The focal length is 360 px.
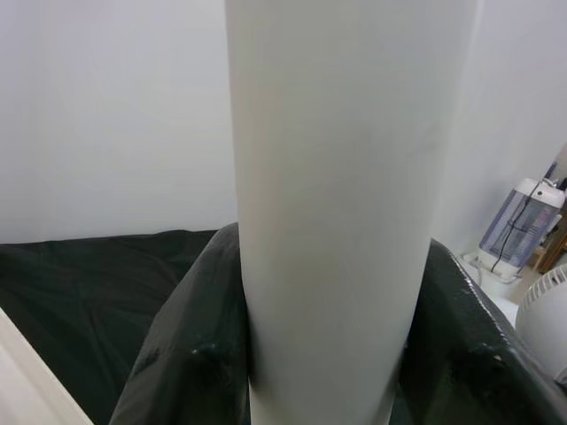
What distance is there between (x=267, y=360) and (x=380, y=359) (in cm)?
2.0

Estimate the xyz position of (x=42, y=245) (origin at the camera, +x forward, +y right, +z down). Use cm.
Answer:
(48.1, -32.8, 4.7)

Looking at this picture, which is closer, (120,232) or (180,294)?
(180,294)

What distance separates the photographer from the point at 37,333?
390 mm

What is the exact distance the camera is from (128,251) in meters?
0.539

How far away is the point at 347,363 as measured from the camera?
61 millimetres

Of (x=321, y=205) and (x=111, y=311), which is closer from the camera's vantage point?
(x=321, y=205)

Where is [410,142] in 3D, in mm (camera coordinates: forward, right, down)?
(54, 19, -10)

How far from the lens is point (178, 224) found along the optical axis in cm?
61.3

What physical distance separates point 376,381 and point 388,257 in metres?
0.024

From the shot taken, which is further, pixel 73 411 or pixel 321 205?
pixel 73 411

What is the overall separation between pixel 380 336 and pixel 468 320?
14 millimetres

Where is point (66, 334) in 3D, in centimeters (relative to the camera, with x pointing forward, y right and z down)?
(40.2, -24.8, 13.8)

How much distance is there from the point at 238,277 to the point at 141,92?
1.610 feet

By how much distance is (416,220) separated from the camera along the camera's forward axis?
0.185 ft

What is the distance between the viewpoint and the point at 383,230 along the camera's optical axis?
0.055 m

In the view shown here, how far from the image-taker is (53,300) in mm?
434

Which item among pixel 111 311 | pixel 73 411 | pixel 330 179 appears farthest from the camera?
pixel 111 311

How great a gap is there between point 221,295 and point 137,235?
553 mm

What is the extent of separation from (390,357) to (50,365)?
415 mm

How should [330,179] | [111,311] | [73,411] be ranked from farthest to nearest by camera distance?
[111,311]
[73,411]
[330,179]

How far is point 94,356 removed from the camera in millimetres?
387

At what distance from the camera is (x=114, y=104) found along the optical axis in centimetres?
47.4
